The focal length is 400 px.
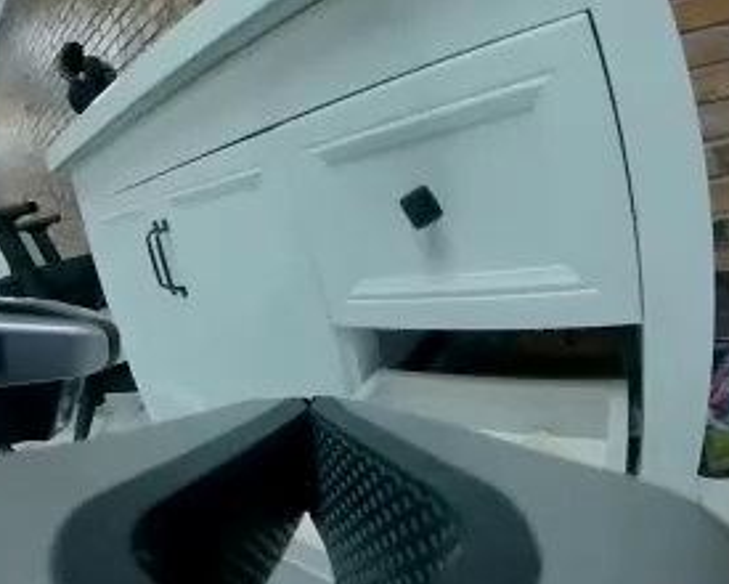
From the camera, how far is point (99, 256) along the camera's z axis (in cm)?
73.6

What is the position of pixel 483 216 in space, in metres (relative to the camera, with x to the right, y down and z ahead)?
(0.095, -0.057, 0.309)

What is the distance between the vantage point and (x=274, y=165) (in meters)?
0.40

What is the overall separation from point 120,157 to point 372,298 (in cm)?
49.8

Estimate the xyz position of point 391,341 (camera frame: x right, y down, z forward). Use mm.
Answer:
(34, 62, 516)

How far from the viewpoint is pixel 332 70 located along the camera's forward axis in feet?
1.06

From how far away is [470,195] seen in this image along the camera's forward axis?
308 millimetres

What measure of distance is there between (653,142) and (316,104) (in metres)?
0.28

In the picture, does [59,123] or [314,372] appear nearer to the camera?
[314,372]

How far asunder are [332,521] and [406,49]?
0.31 m

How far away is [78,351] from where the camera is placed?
16.6cm

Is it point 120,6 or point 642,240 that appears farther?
point 120,6

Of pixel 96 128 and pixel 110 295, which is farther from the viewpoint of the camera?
pixel 110 295

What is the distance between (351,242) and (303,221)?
2.32 inches

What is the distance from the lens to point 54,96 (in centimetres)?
159.4

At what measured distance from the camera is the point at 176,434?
80 millimetres

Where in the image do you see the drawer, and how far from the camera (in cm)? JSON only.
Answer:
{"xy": [504, 399], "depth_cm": 39.1}

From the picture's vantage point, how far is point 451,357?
0.64m
